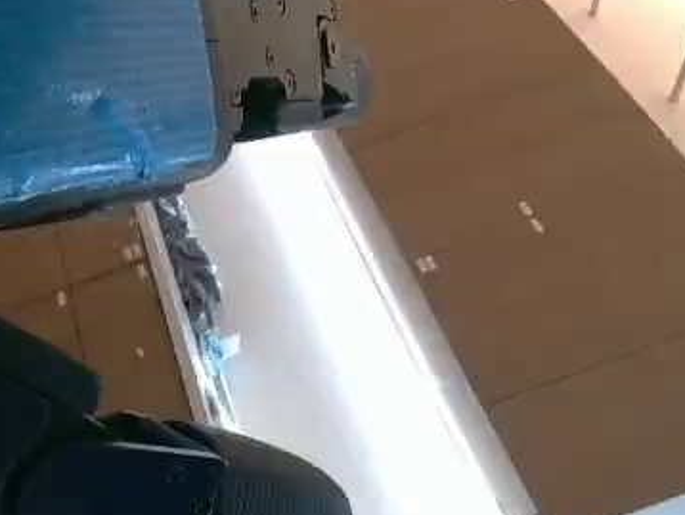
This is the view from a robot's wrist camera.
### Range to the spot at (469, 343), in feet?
7 ft

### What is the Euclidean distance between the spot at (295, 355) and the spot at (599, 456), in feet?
3 ft

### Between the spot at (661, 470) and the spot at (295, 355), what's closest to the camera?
the spot at (661, 470)

